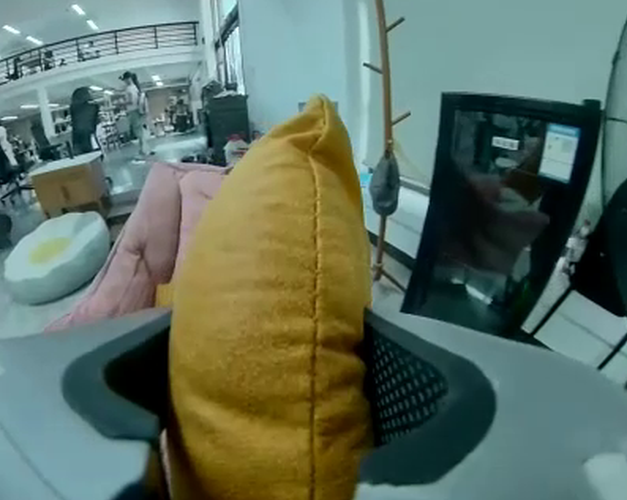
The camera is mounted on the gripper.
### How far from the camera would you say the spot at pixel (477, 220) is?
23.3 inches

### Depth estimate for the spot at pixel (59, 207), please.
55.4 inches

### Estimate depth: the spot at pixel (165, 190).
26.5 inches

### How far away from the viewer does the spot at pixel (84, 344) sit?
2.1 inches

